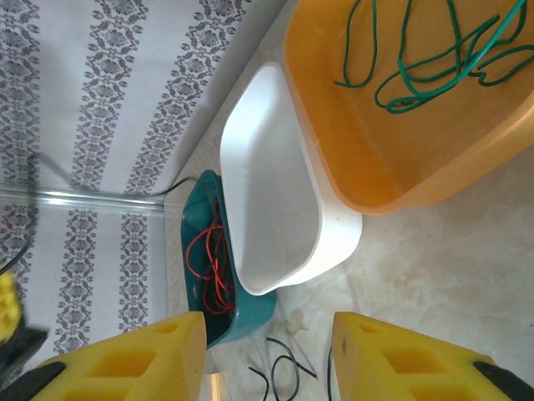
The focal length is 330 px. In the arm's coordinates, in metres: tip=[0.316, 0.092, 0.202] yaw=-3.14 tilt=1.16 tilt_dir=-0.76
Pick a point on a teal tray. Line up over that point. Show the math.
Teal tray: at (246, 321)
Going straight down, the gripper lands: right of the picture
Error right in the picture ≈ -0.279 m
Error up in the picture ≈ -0.033 m
Picture right, in the arm's axes = (cos(yaw), sin(yaw)) = (cos(-3.14), sin(-3.14)) = (-1.000, -0.002)
Picture up, in the arm's axes = (-sin(yaw), cos(yaw)) = (0.002, -1.000)
Move = error right × picture right + error up × picture up = -0.279 × (-1.000, -0.002) + (-0.033) × (0.002, -1.000) = (0.279, 0.034) m
Target = tip + move = (0.316, 0.092) + (0.279, 0.034) = (0.595, 0.126) m
Distance to move = √(0.279² + 0.034²) = 0.281 m
Already lined up (within 0.02 m)? 0.281 ≥ 0.02, so no
